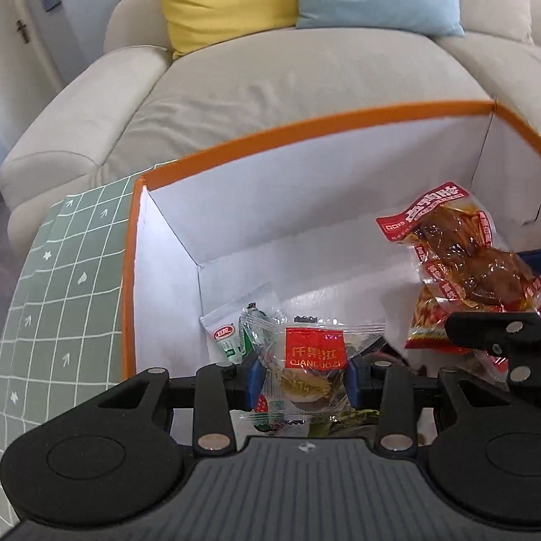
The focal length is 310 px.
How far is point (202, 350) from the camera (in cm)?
21.5
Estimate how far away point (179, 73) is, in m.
0.539
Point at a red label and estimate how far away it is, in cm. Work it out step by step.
Pixel: (310, 348)
Endpoints: (285, 347), (345, 351)
Apparent span = sqrt((345 - 285)**2 + (351 - 347)**2) = 60 px
Physical span ~ 2.5 cm
Distance from the camera = focal length * physical span / apparent span = 310 * 2.5 / 60 = 12.9 cm
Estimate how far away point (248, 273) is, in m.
0.257
